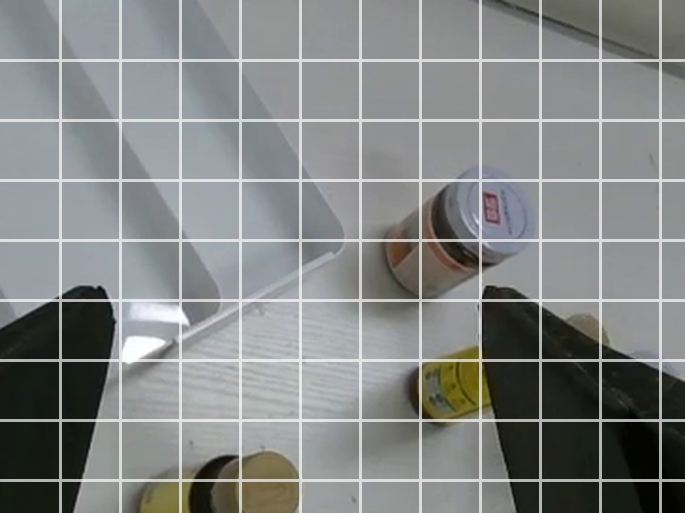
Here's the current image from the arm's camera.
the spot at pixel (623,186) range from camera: 669 mm
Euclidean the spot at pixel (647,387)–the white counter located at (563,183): 570 mm
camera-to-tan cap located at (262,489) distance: 285 mm
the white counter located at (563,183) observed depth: 636 mm
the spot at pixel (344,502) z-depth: 454 mm
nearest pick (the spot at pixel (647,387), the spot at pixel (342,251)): the spot at pixel (647,387)
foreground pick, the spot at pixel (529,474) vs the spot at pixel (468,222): the spot at pixel (529,474)
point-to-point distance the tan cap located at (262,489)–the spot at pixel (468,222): 224 mm
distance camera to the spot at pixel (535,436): 114 mm
